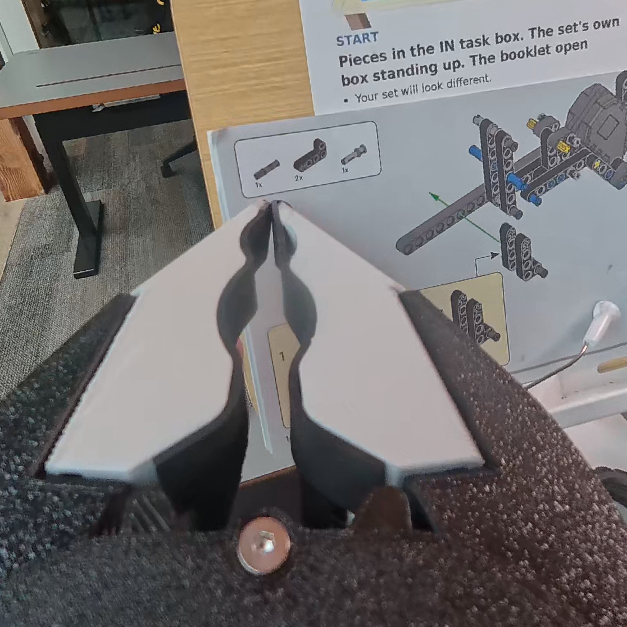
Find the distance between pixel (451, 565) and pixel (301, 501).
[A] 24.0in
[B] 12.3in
[B] 12.3in
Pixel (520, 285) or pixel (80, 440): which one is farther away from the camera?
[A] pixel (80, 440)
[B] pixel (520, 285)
[B] pixel (520, 285)
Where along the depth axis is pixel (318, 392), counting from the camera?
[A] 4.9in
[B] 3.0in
[B] 3.0in
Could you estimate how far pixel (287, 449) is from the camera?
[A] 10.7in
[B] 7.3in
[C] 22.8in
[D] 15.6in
[B] 7.3in
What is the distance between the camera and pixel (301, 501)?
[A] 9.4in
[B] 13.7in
[B] 13.7in
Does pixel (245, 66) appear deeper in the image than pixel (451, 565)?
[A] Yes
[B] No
[A] Yes
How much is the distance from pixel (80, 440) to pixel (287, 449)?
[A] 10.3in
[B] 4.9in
[B] 4.9in
